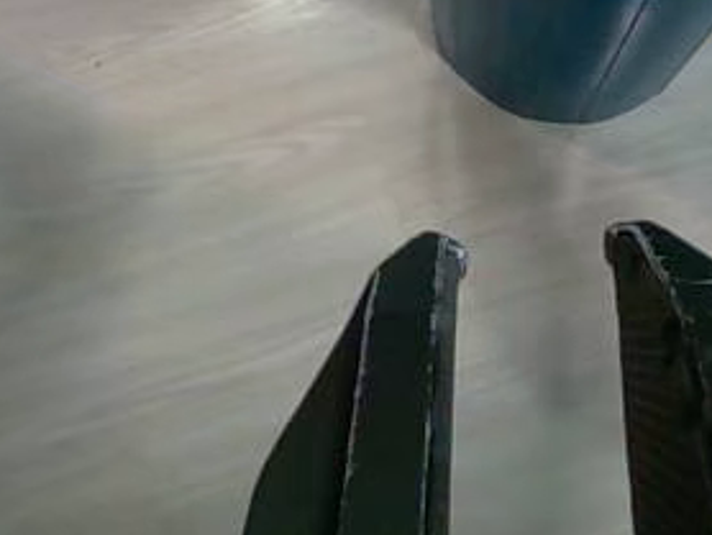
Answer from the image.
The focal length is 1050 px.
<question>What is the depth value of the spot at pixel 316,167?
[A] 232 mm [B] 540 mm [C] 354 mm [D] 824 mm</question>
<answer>D</answer>
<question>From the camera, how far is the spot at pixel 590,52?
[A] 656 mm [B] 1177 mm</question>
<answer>A</answer>
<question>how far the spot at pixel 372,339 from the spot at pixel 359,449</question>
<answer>11 mm.</answer>
